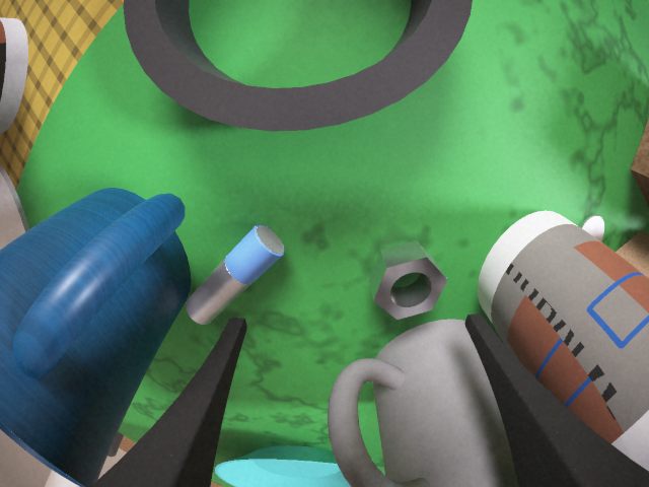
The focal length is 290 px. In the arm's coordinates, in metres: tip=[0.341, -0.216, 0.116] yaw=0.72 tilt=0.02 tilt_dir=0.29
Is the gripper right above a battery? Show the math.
Battery: pixel (234, 274)
Going straight down, the gripper lands at: (353, 279)
Error right in the image ≈ -0.043 m
Error up in the image ≈ 0.011 m
Image right, in the arm's axes = (cos(yaw), sin(yaw)) = (cos(0.72), sin(0.72)) = (0.752, 0.659)
Image up, in the arm's axes = (-sin(yaw), cos(yaw)) = (-0.659, 0.752)
Move = error right × image right + error up × image up = -0.043 × (0.752, 0.659) + 0.011 × (-0.659, 0.752) = (-0.040, -0.020) m
Target = tip + move = (0.341, -0.216) + (-0.040, -0.020) = (0.301, -0.236) m
Length of the move = √((-0.040)² + (-0.020)²) = 0.045 m
Lined up (within 0.02 m)? 0.045 ≥ 0.02, so no
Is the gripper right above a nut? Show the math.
Nut: pixel (412, 293)
Going straight down, the gripper lands at: (353, 279)
Error right in the image ≈ 0.024 m
Error up in the image ≈ -0.004 m
Image right, in the arm's axes = (cos(yaw), sin(yaw)) = (cos(0.72), sin(0.72)) = (0.752, 0.659)
Image up, in the arm's axes = (-sin(yaw), cos(yaw)) = (-0.659, 0.752)
Move = error right × image right + error up × image up = 0.024 × (0.752, 0.659) + (-0.004) × (-0.659, 0.752) = (0.021, 0.013) m
Target = tip + move = (0.341, -0.216) + (0.021, 0.013) = (0.362, -0.203) m
Length of the move = √(0.021² + 0.013²) = 0.025 m
Lined up (within 0.02 m)? 0.025 ≥ 0.02, so no
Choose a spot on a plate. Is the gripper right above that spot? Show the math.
Plate: pixel (283, 469)
Going straight down, the gripper lands at: (353, 279)
Error right in the image ≈ -0.053 m
Error up in the image ≈ -0.225 m
Image right, in the arm's axes = (cos(yaw), sin(yaw)) = (cos(0.72), sin(0.72)) = (0.752, 0.659)
Image up, in the arm's axes = (-sin(yaw), cos(yaw)) = (-0.659, 0.752)
Move = error right × image right + error up × image up = -0.053 × (0.752, 0.659) + (-0.225) × (-0.659, 0.752) = (0.108, -0.204) m
Target = tip + move = (0.341, -0.216) + (0.108, -0.204) = (0.449, -0.420) m
Length of the move = √(0.108² + (-0.204)²) = 0.231 m
Lined up (within 0.02 m)? 0.231 ≥ 0.02, so no
